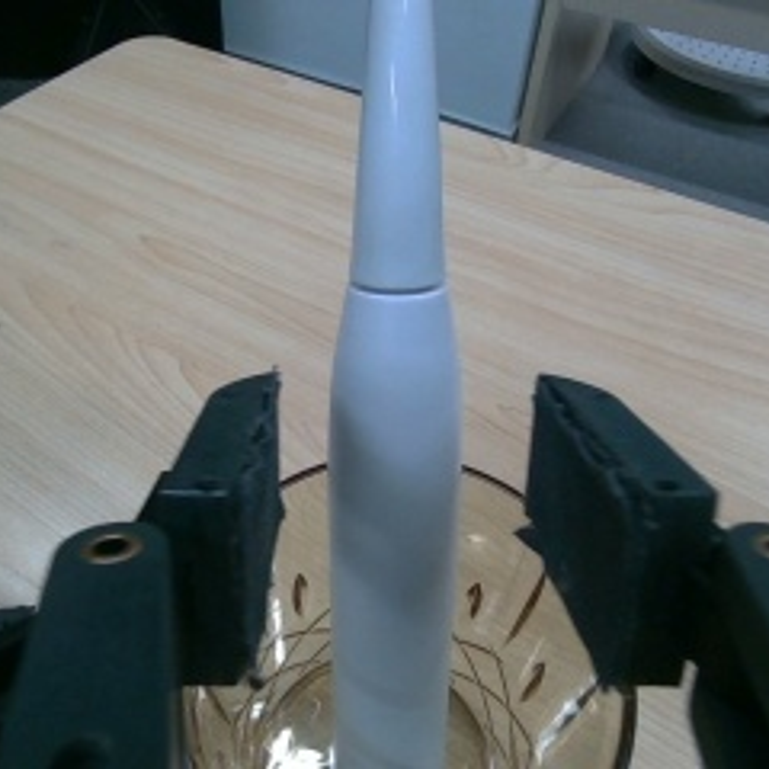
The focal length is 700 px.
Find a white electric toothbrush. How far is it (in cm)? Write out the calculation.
Location: (392, 392)
Opposite edges: (334, 384), (459, 384)
Apparent size = 459 − 334 = 125 px
True size ≈ 1.8 cm
Depth = focal length × true size / apparent size = 700 × 1.8 / 125 = 10.1 cm
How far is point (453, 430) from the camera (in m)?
0.10
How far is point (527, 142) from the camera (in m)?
1.43
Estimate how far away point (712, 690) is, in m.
0.07
